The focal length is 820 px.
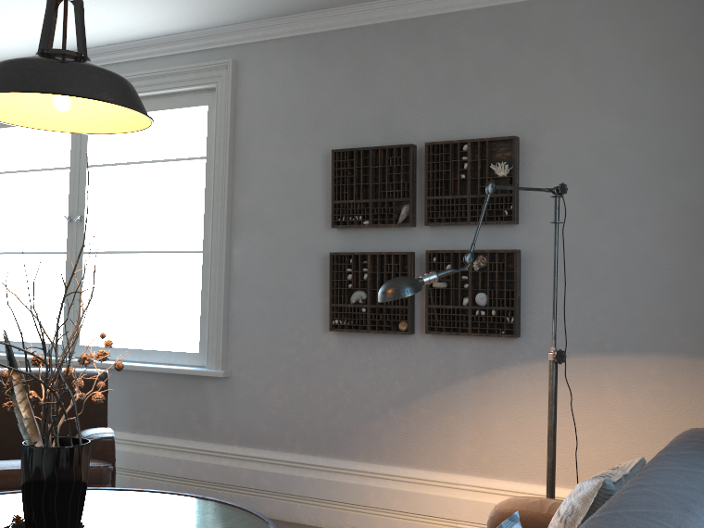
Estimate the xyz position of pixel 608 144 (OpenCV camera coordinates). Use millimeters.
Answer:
(1167, -546, 3729)

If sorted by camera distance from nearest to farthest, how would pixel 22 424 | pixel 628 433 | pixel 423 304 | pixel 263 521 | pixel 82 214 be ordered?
pixel 22 424
pixel 263 521
pixel 628 433
pixel 423 304
pixel 82 214

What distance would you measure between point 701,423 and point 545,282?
0.92m

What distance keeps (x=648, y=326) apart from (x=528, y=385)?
62cm

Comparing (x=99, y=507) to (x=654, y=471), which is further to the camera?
(x=99, y=507)

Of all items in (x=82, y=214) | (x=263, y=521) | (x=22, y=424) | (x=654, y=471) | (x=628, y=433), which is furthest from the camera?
(x=82, y=214)

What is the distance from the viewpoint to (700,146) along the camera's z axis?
3536 mm

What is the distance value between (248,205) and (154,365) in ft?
3.71

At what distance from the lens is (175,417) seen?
484 centimetres

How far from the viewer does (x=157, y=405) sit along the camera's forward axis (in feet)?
16.1

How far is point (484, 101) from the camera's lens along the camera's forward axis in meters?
4.03

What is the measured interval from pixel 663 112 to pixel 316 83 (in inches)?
72.3

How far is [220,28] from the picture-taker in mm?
4751

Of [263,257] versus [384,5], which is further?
[263,257]

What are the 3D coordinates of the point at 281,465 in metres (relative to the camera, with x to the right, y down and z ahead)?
(-0.38, 1.09, 4.45)

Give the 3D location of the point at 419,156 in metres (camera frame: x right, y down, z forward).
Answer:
(0.34, -0.55, 4.18)

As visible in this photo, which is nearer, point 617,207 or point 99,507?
point 99,507

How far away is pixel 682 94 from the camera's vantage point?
359 centimetres

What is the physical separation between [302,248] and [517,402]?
4.70ft

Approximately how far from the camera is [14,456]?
4.01m

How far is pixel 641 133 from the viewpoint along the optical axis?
12.0 feet

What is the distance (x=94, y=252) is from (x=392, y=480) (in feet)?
8.13

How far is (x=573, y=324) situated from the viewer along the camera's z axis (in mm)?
3750
